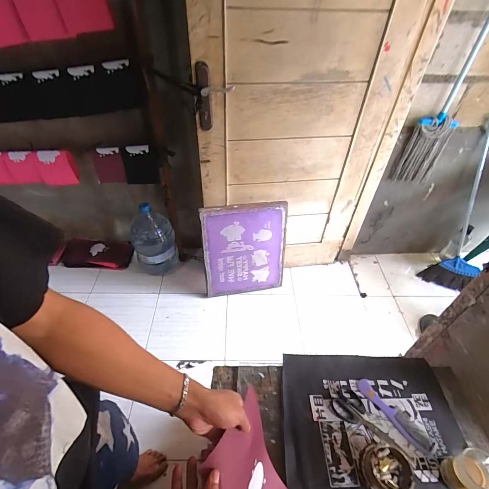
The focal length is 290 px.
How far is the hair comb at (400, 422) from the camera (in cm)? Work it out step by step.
Edges: (358, 380), (432, 452)
Real size ≈ 25.2 cm
Apparent size = sqrt((432 - 358)^2 + (452 - 380)^2) = 103 px
Depth = focal length * real size / apparent size = 290 * 25.2 / 103 = 71.0 cm
